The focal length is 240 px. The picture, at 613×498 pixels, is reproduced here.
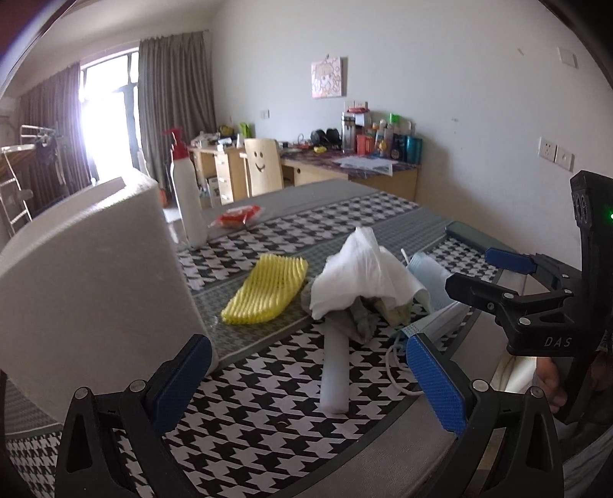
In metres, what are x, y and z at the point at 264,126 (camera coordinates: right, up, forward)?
(-0.439, 1.412, 2.042)

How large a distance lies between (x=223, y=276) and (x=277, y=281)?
0.085 m

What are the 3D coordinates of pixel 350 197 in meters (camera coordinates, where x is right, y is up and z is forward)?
(0.102, 0.166, 0.547)

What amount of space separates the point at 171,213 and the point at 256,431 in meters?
3.038

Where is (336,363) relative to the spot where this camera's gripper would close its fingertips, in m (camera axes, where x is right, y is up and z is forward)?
(0.023, -0.045, 0.053)

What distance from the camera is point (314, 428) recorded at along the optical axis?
0.475 feet

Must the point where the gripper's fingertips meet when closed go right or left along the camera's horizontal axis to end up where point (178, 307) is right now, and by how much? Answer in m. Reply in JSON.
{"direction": "left", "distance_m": 0.083}

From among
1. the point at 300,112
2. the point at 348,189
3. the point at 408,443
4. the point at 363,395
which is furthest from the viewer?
the point at 300,112

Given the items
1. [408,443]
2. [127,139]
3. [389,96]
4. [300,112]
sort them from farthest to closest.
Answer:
[127,139], [300,112], [389,96], [408,443]

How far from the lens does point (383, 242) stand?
1.202 feet

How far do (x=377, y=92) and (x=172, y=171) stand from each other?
1295 mm

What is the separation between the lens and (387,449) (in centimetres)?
12.5

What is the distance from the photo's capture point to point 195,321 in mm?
153

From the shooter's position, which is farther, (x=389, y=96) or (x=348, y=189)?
(x=389, y=96)

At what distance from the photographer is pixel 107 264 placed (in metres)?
0.088

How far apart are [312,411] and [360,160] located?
1063 mm

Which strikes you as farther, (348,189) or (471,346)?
(348,189)

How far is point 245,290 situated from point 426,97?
125.2 cm

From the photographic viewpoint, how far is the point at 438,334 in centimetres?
18.9

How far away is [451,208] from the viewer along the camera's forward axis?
3.365ft

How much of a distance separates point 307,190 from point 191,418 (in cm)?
56.8

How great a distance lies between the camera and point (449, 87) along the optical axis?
28.65 inches

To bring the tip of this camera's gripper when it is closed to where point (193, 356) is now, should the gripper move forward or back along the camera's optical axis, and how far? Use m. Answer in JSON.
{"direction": "back", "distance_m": 0.048}

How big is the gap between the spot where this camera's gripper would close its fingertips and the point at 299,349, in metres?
0.087

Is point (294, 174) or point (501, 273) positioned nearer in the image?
point (501, 273)

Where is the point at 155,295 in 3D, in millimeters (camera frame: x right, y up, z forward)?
(-90, -17, 118)

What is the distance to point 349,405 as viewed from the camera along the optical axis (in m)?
0.160
